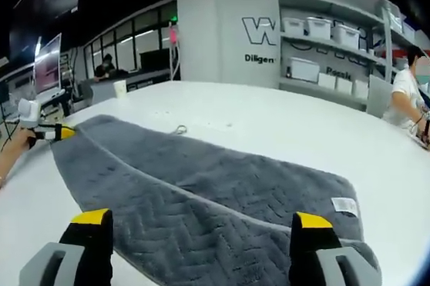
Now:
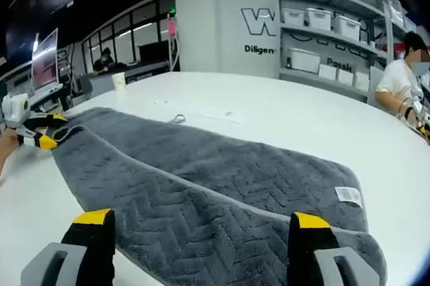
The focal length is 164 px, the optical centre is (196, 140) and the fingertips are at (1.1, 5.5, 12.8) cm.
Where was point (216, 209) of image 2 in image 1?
[217, 219]
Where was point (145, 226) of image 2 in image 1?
[148, 235]
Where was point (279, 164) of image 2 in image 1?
[278, 177]
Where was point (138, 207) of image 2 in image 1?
[141, 217]
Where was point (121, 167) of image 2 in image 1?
[124, 178]
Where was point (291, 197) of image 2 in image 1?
[289, 209]
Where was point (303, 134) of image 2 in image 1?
[301, 146]
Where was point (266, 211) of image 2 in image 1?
[264, 221]
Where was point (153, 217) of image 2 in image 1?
[156, 227]
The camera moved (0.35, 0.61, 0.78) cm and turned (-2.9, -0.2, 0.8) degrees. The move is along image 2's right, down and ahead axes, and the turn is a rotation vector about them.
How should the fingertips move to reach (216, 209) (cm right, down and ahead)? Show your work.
Match in image 1: (217, 219)
Lens distortion: small
With the camera's turn undone = (217, 219) rotated by (2.9, 0.2, -0.8) degrees = (218, 209)
Disparity in x = 218 − 216 = 2 px, too small to triangulate
Depth by eye ≈ 15.5 cm
Right of the camera ≈ 2.0 cm
Down from the camera ≈ 7.0 cm
From the fingertips = (right, down, depth) − fingertips = (2.0, 7.0, 15.5) − (1.1, 5.5, 12.8) = (0.9, 1.5, 2.7) cm
Is that point where the fingertips would close? no
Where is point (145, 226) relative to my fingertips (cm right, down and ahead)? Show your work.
Match in image 1: (148, 235)
Lens distortion: too large to triangulate
Depth by eye ≈ 13.9 cm
Right of the camera ≈ -5.0 cm
Down from the camera ≈ 8.4 cm
From the fingertips = (right, down, depth) − fingertips = (-5.0, 8.4, 13.9) − (1.1, 5.5, 12.8) = (-6.1, 2.9, 1.1) cm
Is that point where the fingertips would close? no
